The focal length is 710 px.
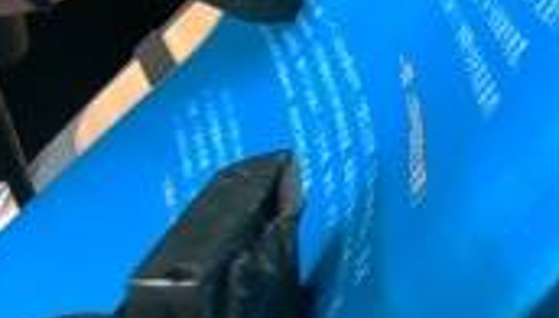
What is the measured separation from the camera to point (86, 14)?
1.552 m

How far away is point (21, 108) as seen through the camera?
1.665 metres

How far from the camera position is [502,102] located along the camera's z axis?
7.5 cm

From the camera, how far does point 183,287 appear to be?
0.070m

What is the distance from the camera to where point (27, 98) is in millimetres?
1654

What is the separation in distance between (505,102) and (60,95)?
5.488 ft

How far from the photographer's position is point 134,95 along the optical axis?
1.458 feet

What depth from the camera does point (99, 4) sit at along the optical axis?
5.067 ft

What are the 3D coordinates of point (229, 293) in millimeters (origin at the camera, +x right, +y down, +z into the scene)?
(-5, 14, 75)

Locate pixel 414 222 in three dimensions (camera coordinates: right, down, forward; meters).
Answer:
(0.016, 0.007, 0.080)

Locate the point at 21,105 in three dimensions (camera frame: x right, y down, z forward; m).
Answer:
(-0.533, -0.115, 1.656)

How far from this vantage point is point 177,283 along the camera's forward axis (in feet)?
0.231

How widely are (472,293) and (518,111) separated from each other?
0.066 ft

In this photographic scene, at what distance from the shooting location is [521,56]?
2.96 inches
